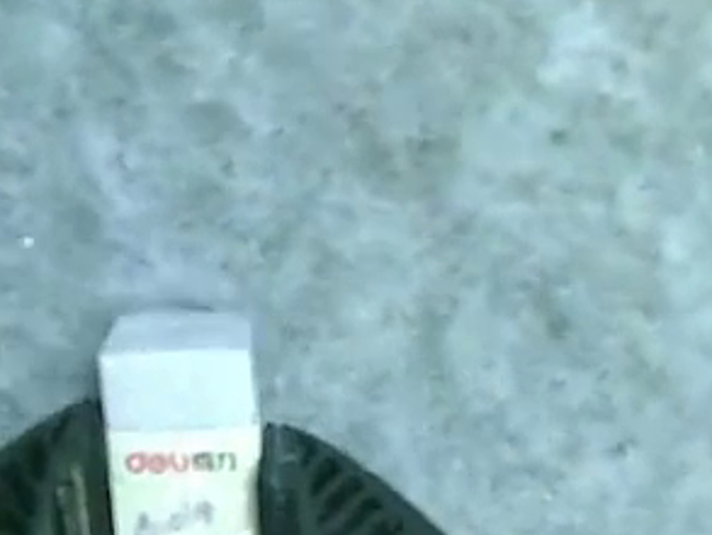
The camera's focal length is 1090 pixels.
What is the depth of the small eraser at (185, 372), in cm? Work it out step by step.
Physical size: about 1.5 cm
Edges: (100, 372), (253, 372)
Size in pixels = 253 - 100 = 153 px
Distance = focal length * physical size / size in pixels = 1090 * 1.5 / 153 = 10.7 cm
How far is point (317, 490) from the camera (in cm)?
11.1
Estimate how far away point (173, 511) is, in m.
0.11
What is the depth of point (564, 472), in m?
0.13
